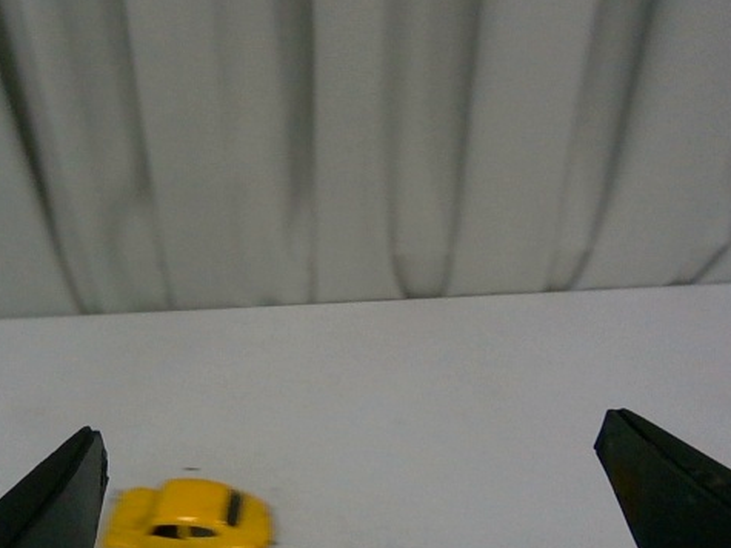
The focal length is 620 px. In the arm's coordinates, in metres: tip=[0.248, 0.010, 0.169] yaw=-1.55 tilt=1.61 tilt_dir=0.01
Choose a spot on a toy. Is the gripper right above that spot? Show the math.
Toy: at (186, 525)
Where the gripper would land: below the image
Offset right in the image ≈ -0.073 m
Offset up in the image ≈ 0.174 m
Image right, in the arm's axes = (cos(yaw), sin(yaw)) = (cos(-1.55), sin(-1.55)) = (0.021, -1.000)
Image up, in the arm's axes = (-sin(yaw), cos(yaw)) = (1.000, 0.021)
Move = offset right × image right + offset up × image up = -0.073 × (0.021, -1.000) + 0.174 × (1.000, 0.021) = (0.172, 0.077) m
Goal = tip + move = (0.248, 0.010) + (0.172, 0.077) = (0.420, 0.087) m
Distance to move = √(0.172² + 0.077²) = 0.188 m
Lined up (within 0.02 m)? 0.188 ≥ 0.02, so no
